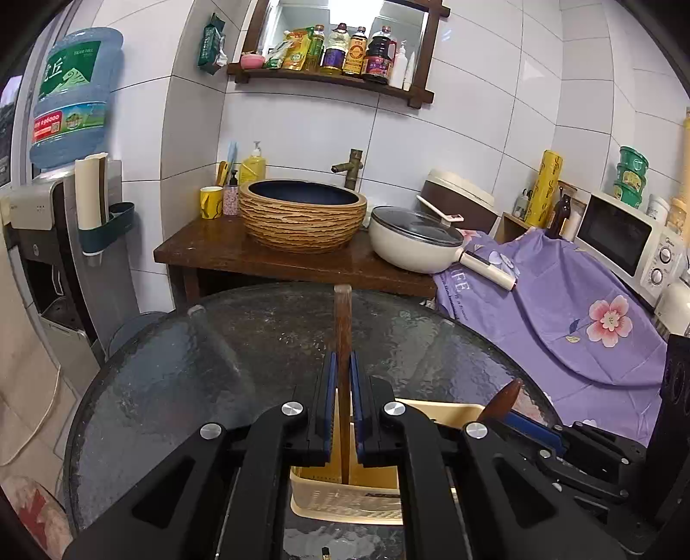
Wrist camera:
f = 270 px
[INFO] the spot at pixel [381, 288] depth estimate: 681 millimeters
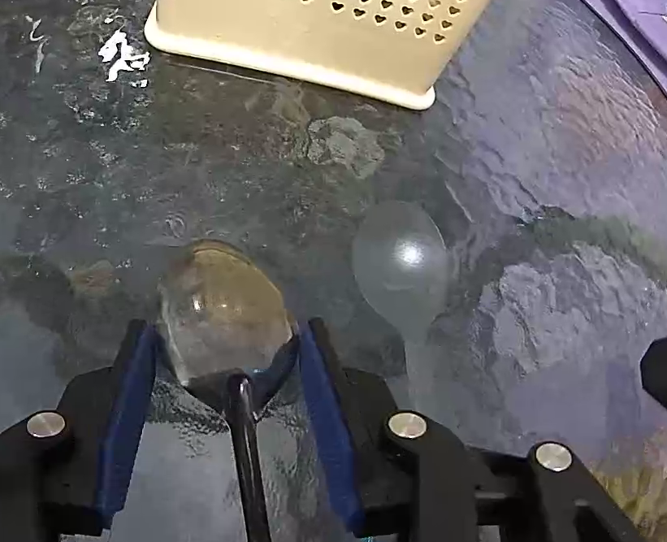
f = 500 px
[INFO] the spot at pixel [414, 10] depth estimate: 173 millimeters
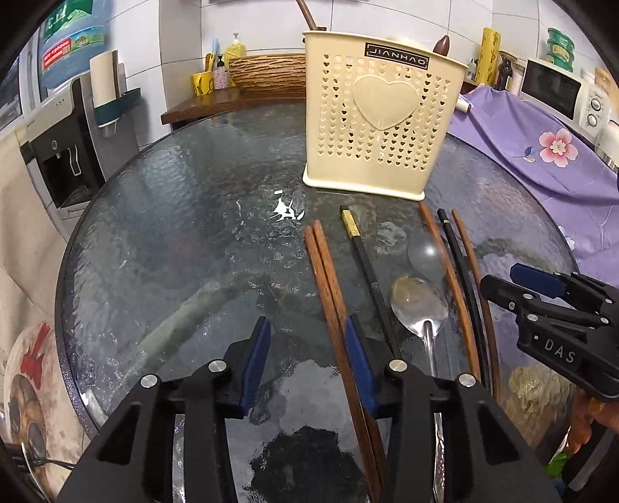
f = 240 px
[INFO] the spot at pixel [221, 99] depth estimate: 616 millimeters
